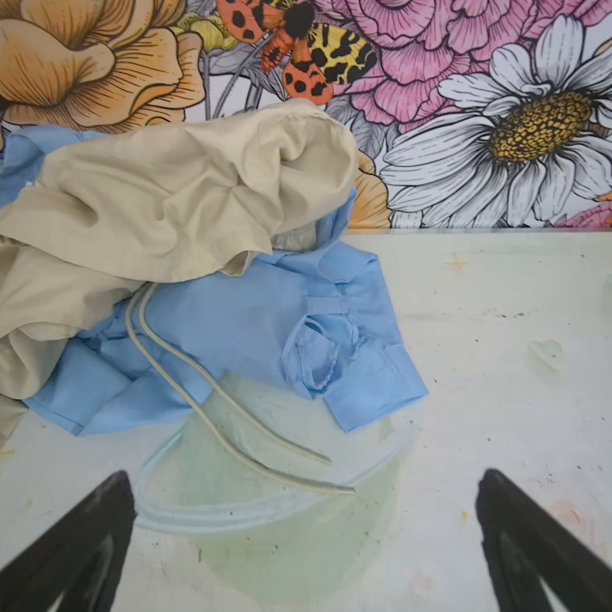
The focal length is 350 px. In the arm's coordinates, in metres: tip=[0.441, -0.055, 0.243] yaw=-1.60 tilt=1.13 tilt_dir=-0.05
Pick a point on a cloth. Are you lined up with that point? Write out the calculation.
Cloth: pixel (161, 204)
Going straight down, the gripper lands at: (296, 556)
Error right in the picture ≈ -0.124 m
Error up in the picture ≈ 0.237 m
Picture right, in the arm's axes = (cos(yaw), sin(yaw)) = (cos(-1.60), sin(-1.60)) = (-0.029, -1.000)
Picture up, in the arm's axes = (-sin(yaw), cos(yaw)) = (1.000, -0.029)
Move = error right × picture right + error up × picture up = -0.124 × (-0.029, -1.000) + 0.237 × (1.000, -0.029) = (0.241, 0.117) m
Target = tip + move = (0.441, -0.055) + (0.241, 0.117) = (0.682, 0.062) m
Length of the move = √(0.241² + 0.117²) = 0.268 m
Lined up (within 0.02 m)? 0.268 ≥ 0.02, so no
